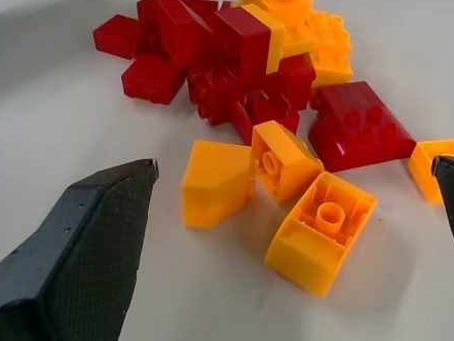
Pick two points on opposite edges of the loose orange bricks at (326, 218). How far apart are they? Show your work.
Physical span ≈ 5.3 cm
Opposite edges: (292, 280), (347, 182)
Span in pixels = sqrt((347 - 292)^2 + (280 - 182)^2) = 112 px
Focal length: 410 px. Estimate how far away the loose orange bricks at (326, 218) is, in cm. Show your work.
Distance = focal length * physical span / span in pixels = 410 * 5.3 / 112 = 19.4 cm
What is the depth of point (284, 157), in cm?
19.0
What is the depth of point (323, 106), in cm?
25.2
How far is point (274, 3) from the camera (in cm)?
23.7
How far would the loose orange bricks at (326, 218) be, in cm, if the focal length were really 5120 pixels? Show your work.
Distance = focal length * physical span / span in pixels = 5120 * 5.3 / 112 = 242.3 cm
